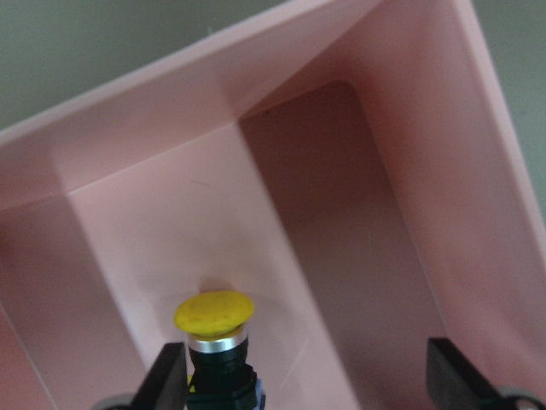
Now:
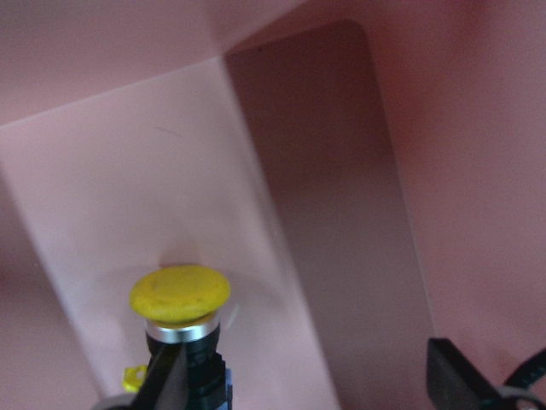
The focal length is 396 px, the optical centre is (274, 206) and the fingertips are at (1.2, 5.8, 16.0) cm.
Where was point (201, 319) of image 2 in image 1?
[230, 332]
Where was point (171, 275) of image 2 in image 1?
[206, 298]
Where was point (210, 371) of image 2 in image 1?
[241, 378]
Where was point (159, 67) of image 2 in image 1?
[188, 134]
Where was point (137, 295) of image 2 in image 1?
[179, 314]
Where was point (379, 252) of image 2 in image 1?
[386, 270]
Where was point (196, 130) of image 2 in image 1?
[221, 180]
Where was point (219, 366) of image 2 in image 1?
[250, 374]
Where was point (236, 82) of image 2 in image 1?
[250, 140]
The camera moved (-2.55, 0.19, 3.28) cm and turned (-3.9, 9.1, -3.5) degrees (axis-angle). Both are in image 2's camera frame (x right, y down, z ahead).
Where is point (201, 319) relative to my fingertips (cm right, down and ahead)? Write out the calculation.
In image 1: (230, 332)
Lens distortion: small
Without the rotation = (230, 332) rotated by (3.9, -9.1, 3.5) degrees = (159, 302)
Shift in x = 159 - 201 = -42 px
Pixels from centre = 159 - 274 = -115 px
Depth = (focal length * move right - pixels from centre * move ahead) / shift = (396 * (-2.55) - (-115) * 3.28) / (-42) = (-1009.8 - (-377.2)) / (-42) = -632.6 / (-42) = 15.1 cm
Right of the camera = (x - centre x) * depth / focal length = (201 - 274) * 15.1 / 396 = -2.8 cm
Down from the camera = (y - centre y) * depth / focal length = (319 - 206) * 15.1 / 396 = 4.3 cm
From the fingertips = (right, down, depth) - fingertips = (-2.8, 4.3, 15.1) - (1.2, 5.8, 16.0) = (-4.0, -1.5, -0.9) cm
Is that point where the fingertips would close? maybe
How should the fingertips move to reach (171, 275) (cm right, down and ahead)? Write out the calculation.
In image 1: (206, 298)
Lens distortion: small
Without the rotation = (206, 298) rotated by (3.9, -9.1, 3.5) degrees = (135, 267)
Shift in x = 135 - 171 = -36 px
Pixels from centre = 135 - 274 = -139 px
Depth = (focal length * move right - pixels from centre * move ahead) / shift = (396 * (-2.55) - (-139) * 3.28) / (-36) = (-1009.8 - (-455.92)) / (-36) = -553.88 / (-36) = 15.4 cm
Right of the camera = (x - centre x) * depth / focal length = (171 - 274) * 15.4 / 396 = -4.0 cm
Down from the camera = (y - centre y) * depth / focal length = (275 - 206) * 15.4 / 396 = 2.7 cm
From the fingertips = (right, down, depth) - fingertips = (-4.0, 2.7, 15.4) - (1.2, 5.8, 16.0) = (-5.2, -3.1, -0.6) cm
Is that point where the fingertips would close? no
